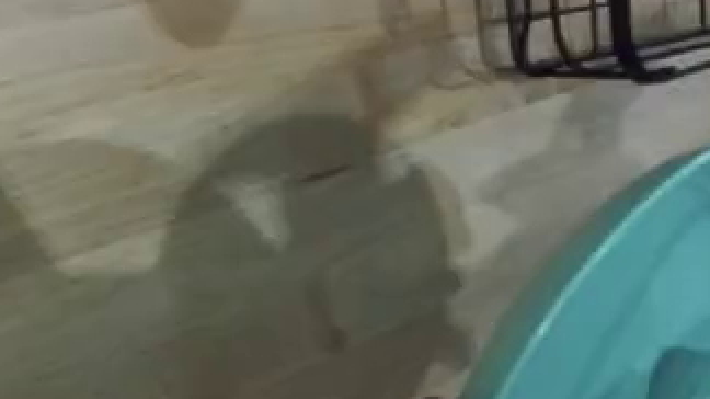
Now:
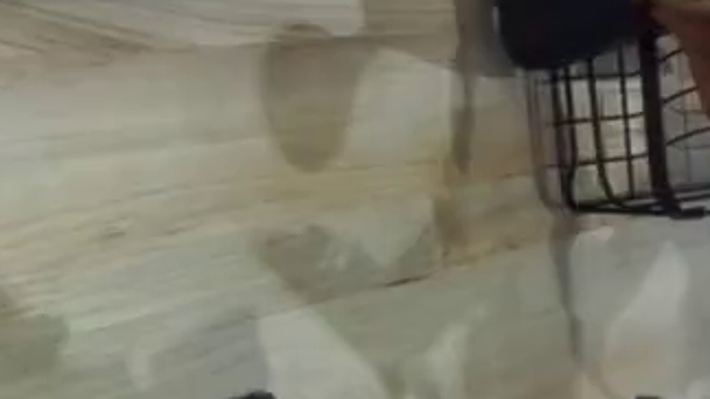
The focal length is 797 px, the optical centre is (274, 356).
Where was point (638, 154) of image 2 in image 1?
[602, 2]
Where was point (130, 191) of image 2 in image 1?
out of view
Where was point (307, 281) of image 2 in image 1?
[206, 183]
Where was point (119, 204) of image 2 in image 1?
out of view
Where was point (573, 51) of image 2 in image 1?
out of view
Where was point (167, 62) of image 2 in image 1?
out of view
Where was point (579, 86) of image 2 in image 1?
out of view
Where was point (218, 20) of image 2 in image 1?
out of view
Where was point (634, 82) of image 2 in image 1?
out of view
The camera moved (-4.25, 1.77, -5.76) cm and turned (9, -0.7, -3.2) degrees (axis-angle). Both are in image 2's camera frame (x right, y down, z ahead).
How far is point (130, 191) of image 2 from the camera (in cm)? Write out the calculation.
In image 1: out of view, so can't triangulate
Depth by eye ≈ 38.1 cm
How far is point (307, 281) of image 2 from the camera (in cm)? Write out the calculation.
In image 1: (206, 183)
Lens distortion: small
Corrected for the turn = (206, 183) rotated by (-9, 0.7, 3.2) degrees = (223, 308)
Shift in x = 223 - 307 = -84 px
Pixels from centre = 223 - 274 = -51 px
Depth = (focal length · move right - pixels from centre · move ahead) / shift = (797 · (-4.25) - (-51) · (-5.76)) / (-84) = (-3387.25 - 293.76) / (-84) = -3681.01 / (-84) = 43.8 cm
